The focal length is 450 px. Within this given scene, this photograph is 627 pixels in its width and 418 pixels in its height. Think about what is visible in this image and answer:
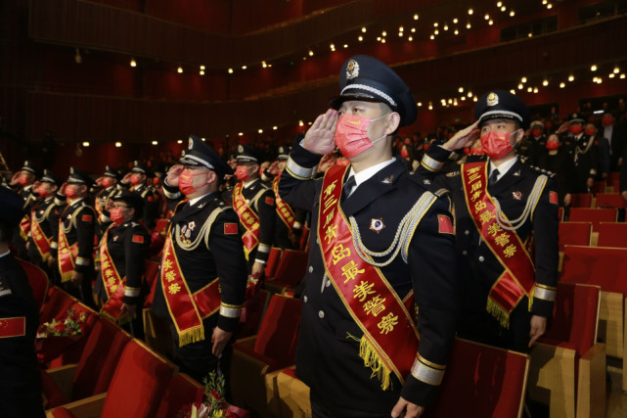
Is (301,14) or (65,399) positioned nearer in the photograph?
(65,399)

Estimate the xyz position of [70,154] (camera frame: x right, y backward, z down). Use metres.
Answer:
(-9.45, -17.61, -2.13)

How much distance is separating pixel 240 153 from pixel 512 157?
9.71 ft

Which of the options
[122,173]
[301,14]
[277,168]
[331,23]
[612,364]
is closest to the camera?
[612,364]

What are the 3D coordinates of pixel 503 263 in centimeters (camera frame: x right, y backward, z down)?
(111, -263, 32)

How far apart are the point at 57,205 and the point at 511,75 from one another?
13209 millimetres

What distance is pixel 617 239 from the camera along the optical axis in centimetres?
469

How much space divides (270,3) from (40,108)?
1191 centimetres

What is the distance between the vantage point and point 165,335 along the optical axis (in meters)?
3.86

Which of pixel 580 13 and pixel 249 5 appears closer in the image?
pixel 580 13

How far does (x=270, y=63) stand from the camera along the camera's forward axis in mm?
21359

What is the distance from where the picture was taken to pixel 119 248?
4184mm

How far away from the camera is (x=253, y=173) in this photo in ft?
16.3

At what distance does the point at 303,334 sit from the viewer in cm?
179

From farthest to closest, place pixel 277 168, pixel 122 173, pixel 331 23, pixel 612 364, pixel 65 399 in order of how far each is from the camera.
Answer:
pixel 331 23 > pixel 122 173 > pixel 277 168 > pixel 612 364 > pixel 65 399

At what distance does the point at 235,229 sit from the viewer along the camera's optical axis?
2787mm

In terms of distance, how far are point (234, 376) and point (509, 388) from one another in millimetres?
1686

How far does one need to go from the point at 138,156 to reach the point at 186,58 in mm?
4690

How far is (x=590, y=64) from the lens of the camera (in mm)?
12828

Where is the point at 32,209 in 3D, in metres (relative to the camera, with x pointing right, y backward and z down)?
(-5.01, -8.07, 0.00)

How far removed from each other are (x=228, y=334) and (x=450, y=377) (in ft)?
4.17

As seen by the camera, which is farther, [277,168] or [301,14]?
[301,14]

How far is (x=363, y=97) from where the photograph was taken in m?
1.67
